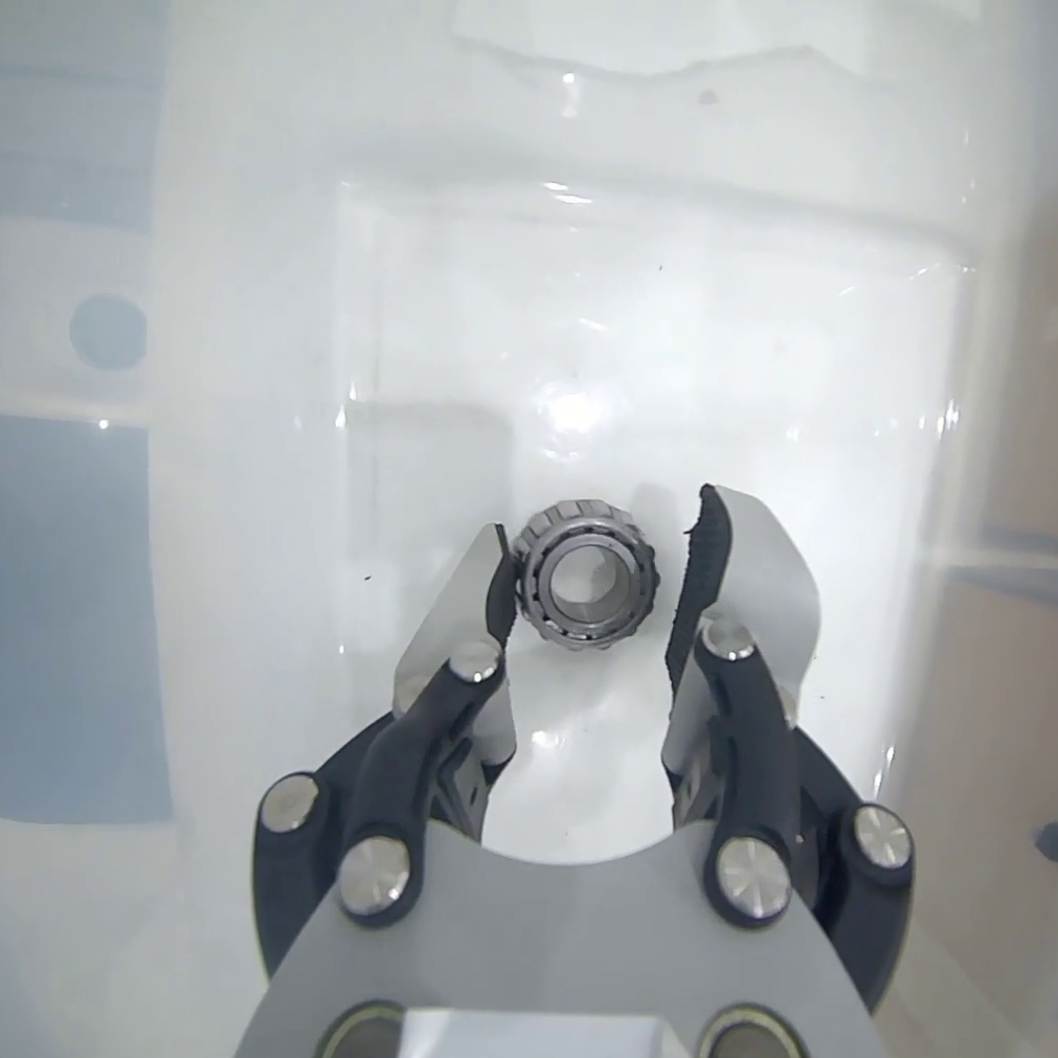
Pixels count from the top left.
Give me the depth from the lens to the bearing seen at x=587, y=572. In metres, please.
0.130 metres

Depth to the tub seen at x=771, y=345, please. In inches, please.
5.2 inches

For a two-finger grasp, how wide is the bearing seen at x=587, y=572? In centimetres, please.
3.2 centimetres

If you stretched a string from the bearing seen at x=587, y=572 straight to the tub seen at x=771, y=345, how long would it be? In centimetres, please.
7.8 centimetres

